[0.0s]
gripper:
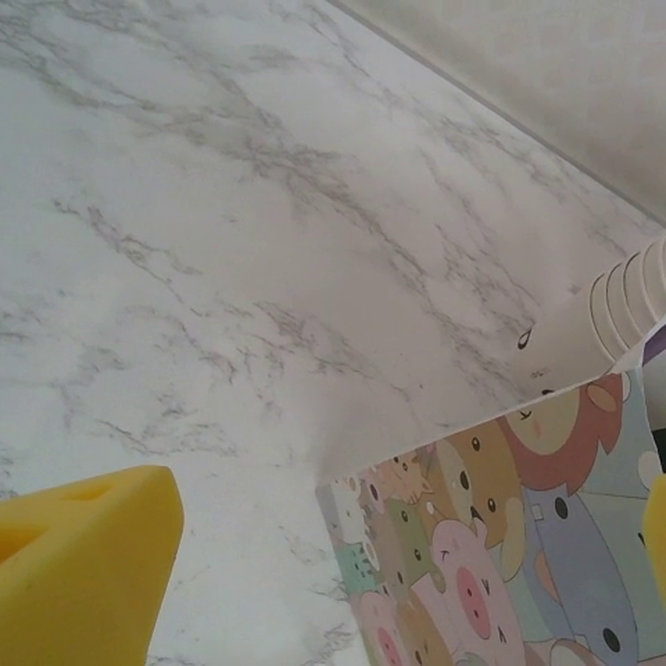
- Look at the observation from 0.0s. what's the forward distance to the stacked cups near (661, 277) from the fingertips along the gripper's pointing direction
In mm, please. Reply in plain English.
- 230 millimeters.
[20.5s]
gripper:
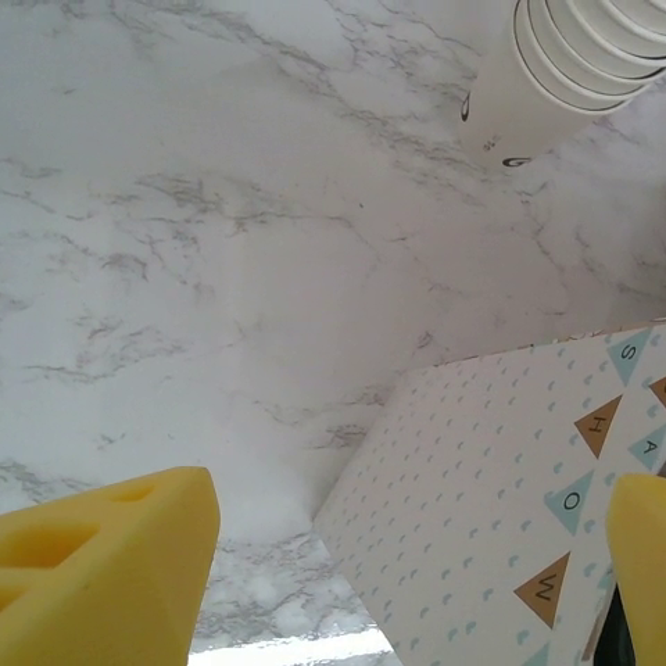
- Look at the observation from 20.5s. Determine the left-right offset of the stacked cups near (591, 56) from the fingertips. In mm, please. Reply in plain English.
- Something like 83 millimeters right.
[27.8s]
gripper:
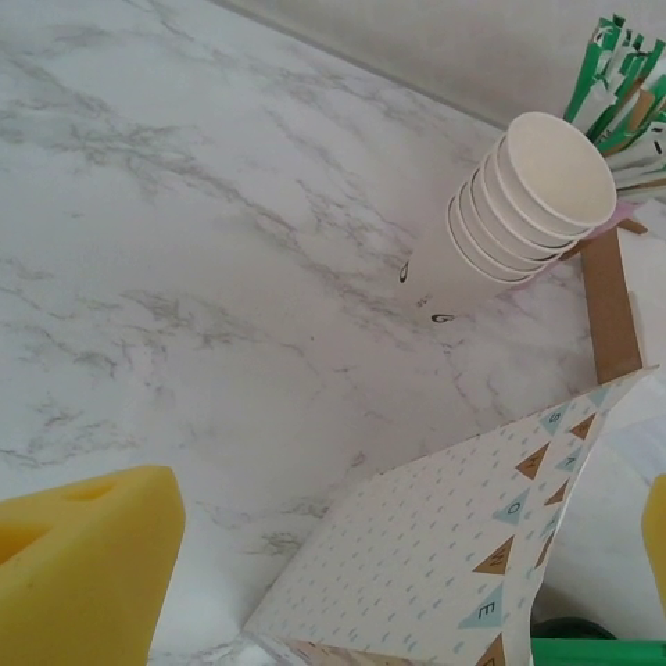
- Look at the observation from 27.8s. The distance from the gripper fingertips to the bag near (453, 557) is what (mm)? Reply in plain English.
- 108 millimeters from the fingertips.
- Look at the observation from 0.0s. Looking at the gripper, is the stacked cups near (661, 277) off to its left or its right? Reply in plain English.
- right
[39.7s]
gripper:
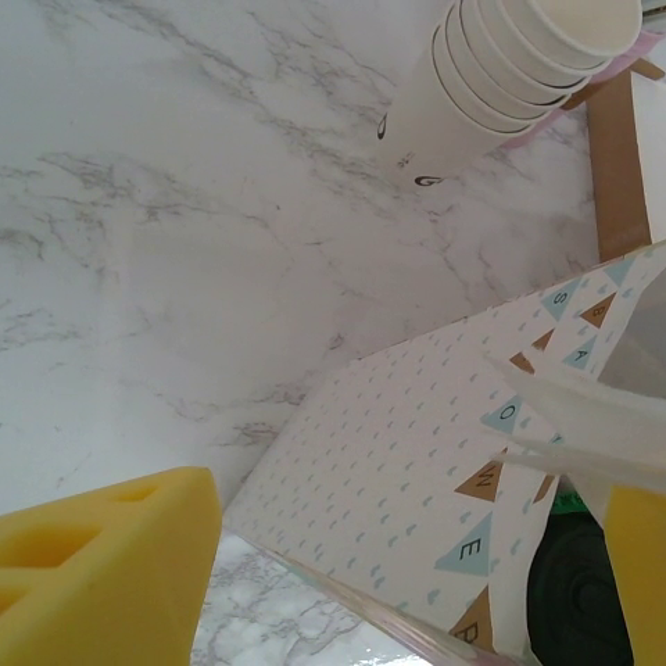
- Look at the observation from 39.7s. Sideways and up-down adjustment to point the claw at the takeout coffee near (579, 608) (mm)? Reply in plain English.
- Correction is 77 millimeters right and 161 millimeters down.
